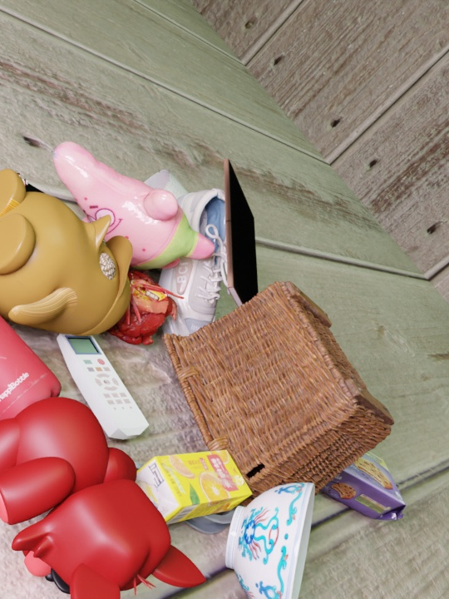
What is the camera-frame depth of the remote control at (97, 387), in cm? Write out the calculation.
Opposite edges: (68, 335), (133, 438)
True size across the view ≈ 13.6 cm
Size in pixels = sqrt((133 - 68)^2 + (438 - 335)^2) = 122 px
Focal length ≈ 760 px
Depth = focal length * true size / size in pixels = 760 * 13.6 / 122 = 84.7 cm
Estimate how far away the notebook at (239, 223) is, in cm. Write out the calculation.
Opposite edges: (232, 166), (236, 302)
True size across the view ≈ 18.8 cm
Size in pixels = sqrt((236 - 232)^2 + (302 - 166)^2) = 136 px
Depth = focal length * true size / size in pixels = 760 * 18.8 / 136 = 105.1 cm
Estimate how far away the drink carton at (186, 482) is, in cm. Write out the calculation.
Opposite edges: (145, 494), (240, 472)
True size across the view ≈ 10.0 cm
Size in pixels = sqrt((240 - 145)^2 + (494 - 472)^2) = 98 px
Depth = focal length * true size / size in pixels = 760 * 10.0 / 98 = 77.6 cm
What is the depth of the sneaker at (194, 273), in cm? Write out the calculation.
Opposite edges: (201, 190), (186, 335)
True size across the view ≈ 20.3 cm
Size in pixels = sqrt((201 - 186)^2 + (335 - 190)^2) = 146 px
Depth = focal length * true size / size in pixels = 760 * 20.3 / 146 = 105.7 cm
